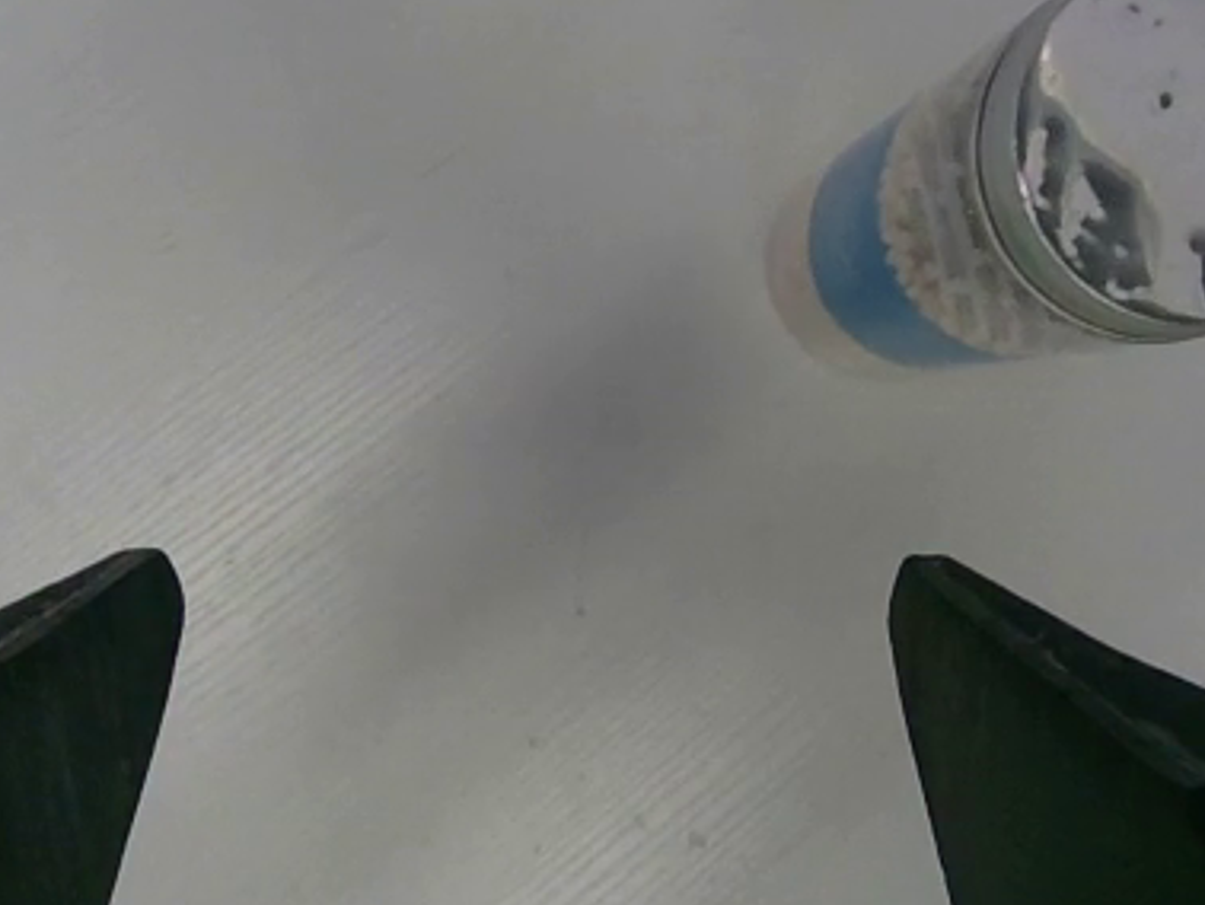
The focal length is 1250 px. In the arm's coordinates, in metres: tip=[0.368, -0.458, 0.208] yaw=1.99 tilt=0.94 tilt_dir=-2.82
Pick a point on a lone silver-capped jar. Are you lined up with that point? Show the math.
Lone silver-capped jar: pixel (1104, 176)
Where the gripper would land if it went straight down: (470, 535)
Offset right in the image ≈ 0.085 m
Offset up in the image ≈ 0.057 m
Image right, in the arm's axes = (cos(yaw), sin(yaw)) = (cos(1.99), sin(1.99)) = (-0.407, 0.913)
Image up, in the arm's axes = (-sin(yaw), cos(yaw)) = (-0.913, -0.407)
Move = offset right · image right + offset up · image up = 0.085 · (-0.407, 0.913) + 0.057 · (-0.913, -0.407) = (-0.087, 0.054) m
New position = tip + move = (0.368, -0.458) + (-0.087, 0.054) = (0.281, -0.404) m
Distance to move = √((-0.087)² + 0.054²) = 0.102 m
Lined up (within 0.02 m)? 0.102 ≥ 0.02, so no
